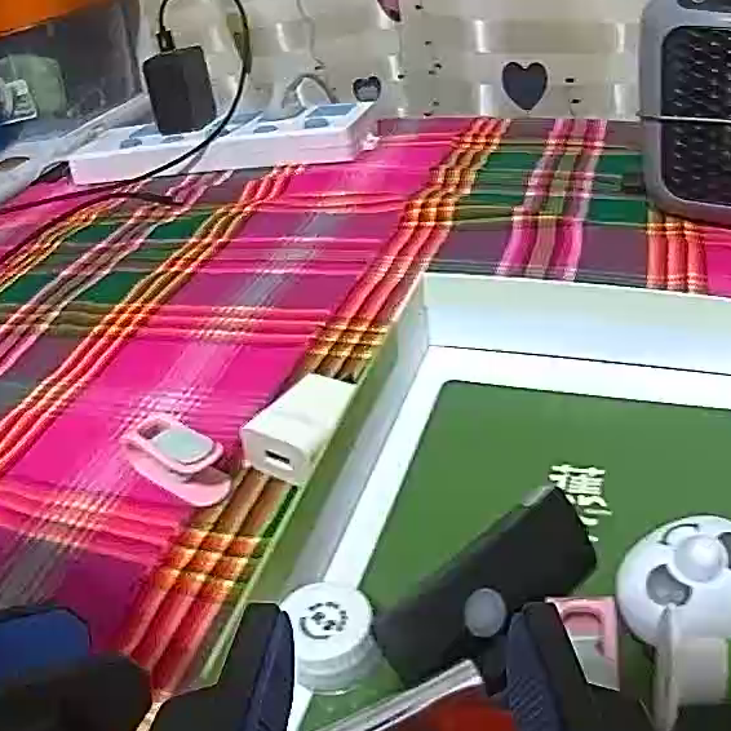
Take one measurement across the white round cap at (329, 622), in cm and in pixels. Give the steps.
Physical size ~ 3.0 cm
Edge pixels: (320, 581), (344, 688)
Size in pixels = sqrt((344 - 320)**2 + (688 - 581)**2) = 110 px
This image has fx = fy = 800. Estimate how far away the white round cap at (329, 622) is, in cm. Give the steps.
Depth = focal length * physical size / size in pixels = 800 * 3.0 / 110 = 21.8 cm
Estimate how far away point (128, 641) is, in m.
0.23
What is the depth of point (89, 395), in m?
0.35
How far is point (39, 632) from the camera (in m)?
0.16
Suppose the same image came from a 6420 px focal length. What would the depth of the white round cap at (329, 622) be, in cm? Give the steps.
Depth = focal length * physical size / size in pixels = 6420 * 3.0 / 110 = 175.1 cm
